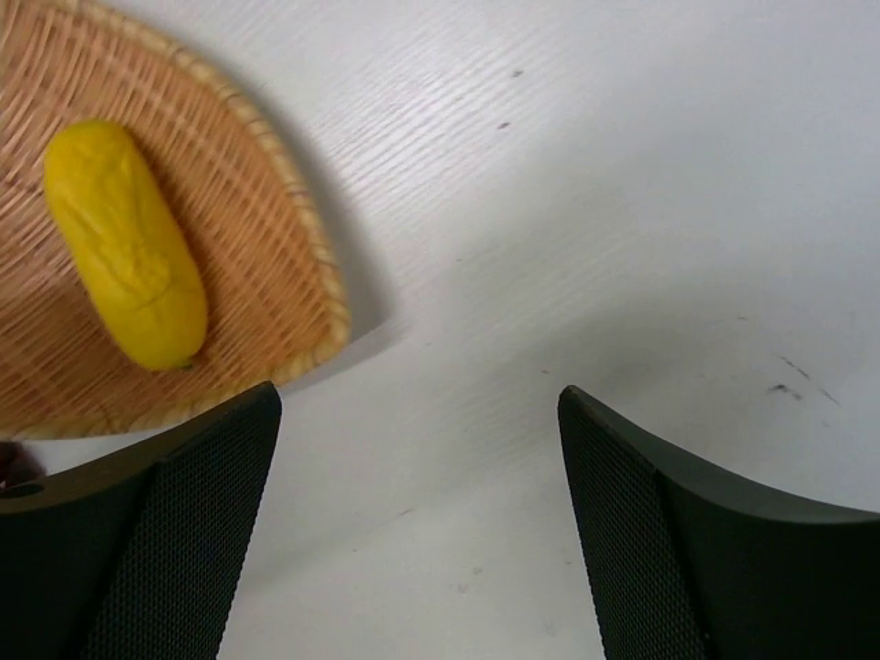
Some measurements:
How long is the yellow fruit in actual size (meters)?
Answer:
It's 0.123 m long.
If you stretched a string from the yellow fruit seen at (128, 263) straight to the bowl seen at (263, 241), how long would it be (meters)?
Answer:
Close to 0.061 m.
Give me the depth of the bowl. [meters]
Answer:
I'd say 0.264 m.
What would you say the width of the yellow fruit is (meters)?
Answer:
My estimate is 0.050 m.
